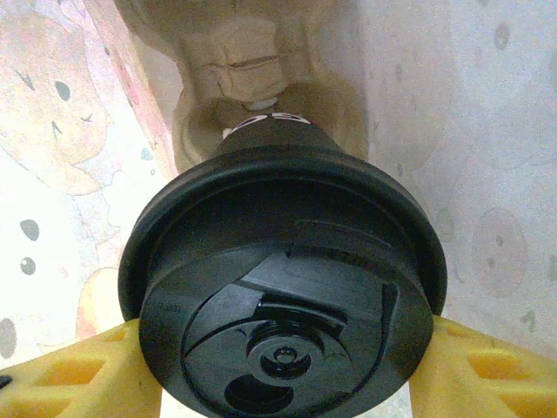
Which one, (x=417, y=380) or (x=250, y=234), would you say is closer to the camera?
(x=250, y=234)

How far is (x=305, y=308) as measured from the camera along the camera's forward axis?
69 millimetres

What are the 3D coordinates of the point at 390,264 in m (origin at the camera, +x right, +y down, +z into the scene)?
(0.021, 0.011, 0.066)

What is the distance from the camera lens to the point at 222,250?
0.064 m

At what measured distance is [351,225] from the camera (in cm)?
7.0

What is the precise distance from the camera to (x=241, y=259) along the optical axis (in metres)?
0.064

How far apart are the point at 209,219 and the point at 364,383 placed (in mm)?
55

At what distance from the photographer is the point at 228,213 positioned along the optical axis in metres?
0.072

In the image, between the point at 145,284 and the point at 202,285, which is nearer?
the point at 202,285

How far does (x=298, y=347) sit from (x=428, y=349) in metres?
0.032

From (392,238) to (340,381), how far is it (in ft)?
0.120

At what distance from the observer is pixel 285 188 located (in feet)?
0.247

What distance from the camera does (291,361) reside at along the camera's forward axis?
0.246 ft

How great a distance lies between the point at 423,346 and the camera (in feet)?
0.260

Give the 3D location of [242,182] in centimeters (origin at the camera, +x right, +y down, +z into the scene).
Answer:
(-0.8, -0.6, 7.7)

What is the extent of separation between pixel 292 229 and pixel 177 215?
0.098 feet

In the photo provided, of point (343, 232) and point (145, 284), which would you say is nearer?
point (343, 232)
